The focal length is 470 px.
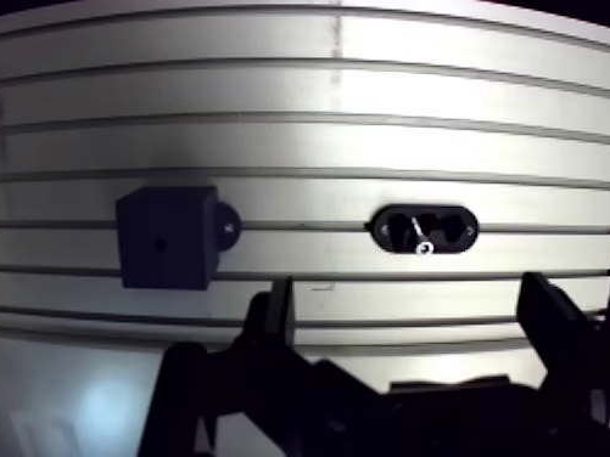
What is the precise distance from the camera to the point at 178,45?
15.42 inches

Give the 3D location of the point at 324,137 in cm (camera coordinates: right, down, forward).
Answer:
(1.7, -8.1, 41.4)

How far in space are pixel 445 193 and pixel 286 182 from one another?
148 mm

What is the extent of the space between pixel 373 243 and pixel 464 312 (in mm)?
124

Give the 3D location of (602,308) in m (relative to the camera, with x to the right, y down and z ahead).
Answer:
(0.345, 0.093, 0.459)

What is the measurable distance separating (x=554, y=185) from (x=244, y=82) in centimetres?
32.4

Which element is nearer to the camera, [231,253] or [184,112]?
[184,112]

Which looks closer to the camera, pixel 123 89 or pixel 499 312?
pixel 123 89

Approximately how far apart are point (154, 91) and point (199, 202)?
12.7cm

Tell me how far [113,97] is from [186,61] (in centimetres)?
7.7

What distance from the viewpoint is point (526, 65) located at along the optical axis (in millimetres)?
398

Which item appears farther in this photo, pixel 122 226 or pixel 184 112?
pixel 184 112

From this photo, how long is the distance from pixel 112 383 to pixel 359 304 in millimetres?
282

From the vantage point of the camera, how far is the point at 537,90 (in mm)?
403

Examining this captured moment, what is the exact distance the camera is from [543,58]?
39.6 cm

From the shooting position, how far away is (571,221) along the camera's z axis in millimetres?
435

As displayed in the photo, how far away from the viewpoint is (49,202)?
425 mm

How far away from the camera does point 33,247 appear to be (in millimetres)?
437

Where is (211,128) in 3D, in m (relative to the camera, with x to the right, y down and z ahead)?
(-0.085, -0.091, 0.410)

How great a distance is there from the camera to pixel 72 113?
1.324 feet

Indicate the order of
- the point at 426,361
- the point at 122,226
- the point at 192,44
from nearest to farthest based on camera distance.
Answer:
the point at 122,226 < the point at 192,44 < the point at 426,361

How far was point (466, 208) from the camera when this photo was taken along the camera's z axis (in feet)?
1.39

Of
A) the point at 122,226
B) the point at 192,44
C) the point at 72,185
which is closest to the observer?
the point at 122,226
